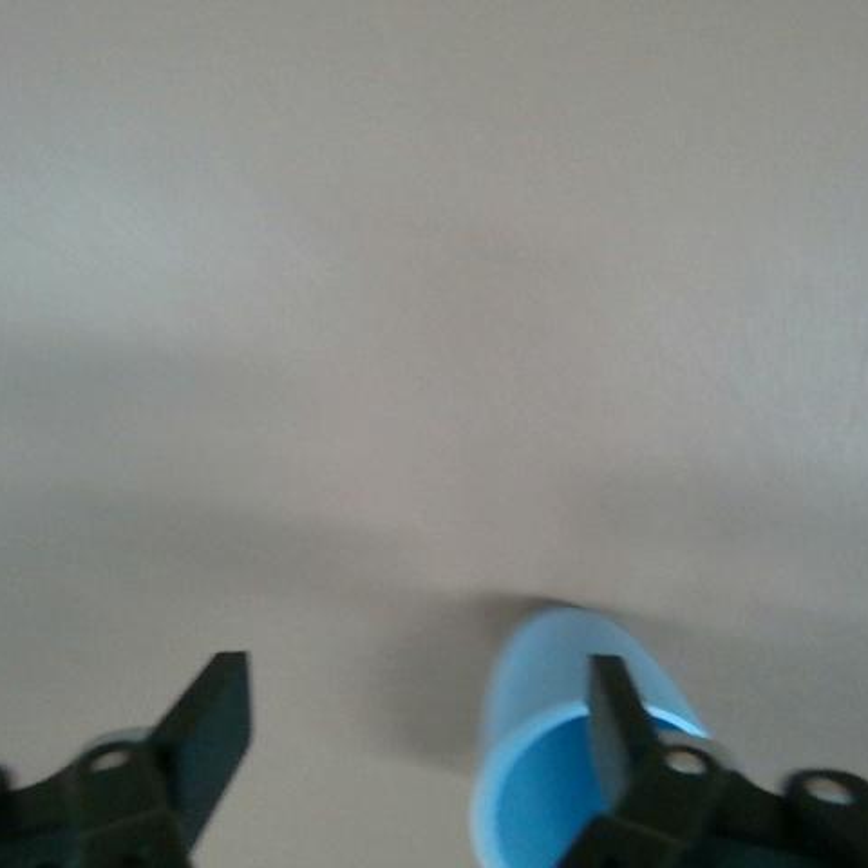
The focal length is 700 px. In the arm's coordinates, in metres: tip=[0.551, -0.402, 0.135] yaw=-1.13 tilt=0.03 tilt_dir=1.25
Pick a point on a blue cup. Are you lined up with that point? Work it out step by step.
Blue cup: at (537, 791)
Where the gripper would land: (443, 569)
Gap right in the image ≈ 0.034 m
Gap up in the image ≈ -0.060 m
Image right, in the arm's axes = (cos(yaw), sin(yaw)) = (cos(-1.13), sin(-1.13)) = (0.427, -0.904)
Image up, in the arm's axes = (-sin(yaw), cos(yaw)) = (0.904, 0.427)
Move = gap right × image right + gap up × image up = 0.034 × (0.427, -0.904) + (-0.060) × (0.904, 0.427) = (-0.040, -0.056) m
Target = tip + move = (0.551, -0.402) + (-0.040, -0.056) = (0.511, -0.458) m
Distance to move = √((-0.040)² + (-0.056)²) = 0.069 m
Lined up (within 0.02 m)? 0.069 ≥ 0.02, so no
